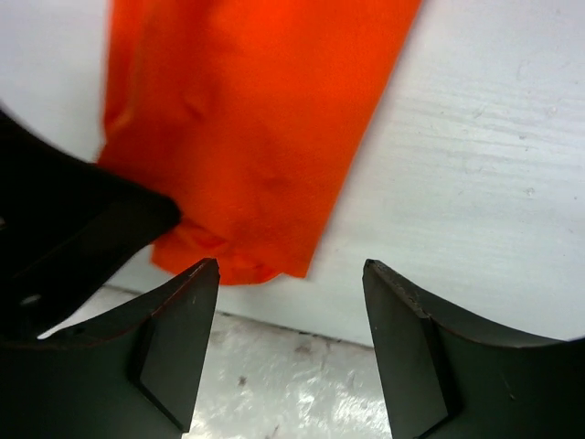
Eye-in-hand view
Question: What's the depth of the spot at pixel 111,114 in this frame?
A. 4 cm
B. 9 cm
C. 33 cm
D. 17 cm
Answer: D

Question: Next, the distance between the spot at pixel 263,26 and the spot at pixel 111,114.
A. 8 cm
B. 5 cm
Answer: A

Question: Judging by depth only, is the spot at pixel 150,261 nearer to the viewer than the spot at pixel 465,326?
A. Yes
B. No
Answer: B

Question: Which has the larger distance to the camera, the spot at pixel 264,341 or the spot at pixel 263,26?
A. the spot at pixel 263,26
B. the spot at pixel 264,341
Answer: B

